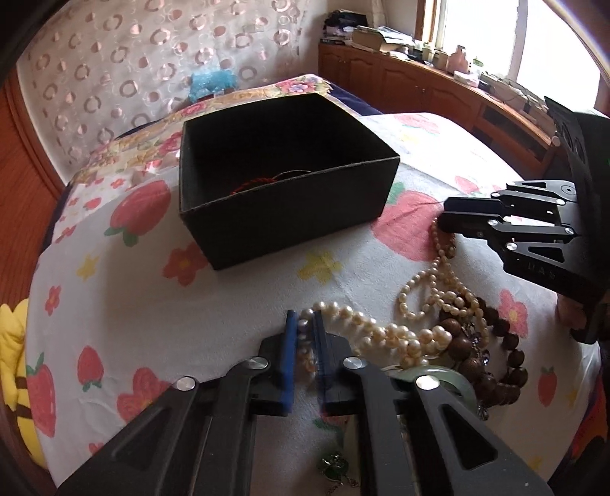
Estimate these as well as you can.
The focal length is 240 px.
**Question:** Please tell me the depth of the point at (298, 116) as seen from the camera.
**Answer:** 194 mm

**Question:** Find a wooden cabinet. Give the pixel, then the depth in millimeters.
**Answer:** (419, 88), 989 mm

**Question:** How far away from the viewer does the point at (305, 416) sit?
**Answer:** 101 mm

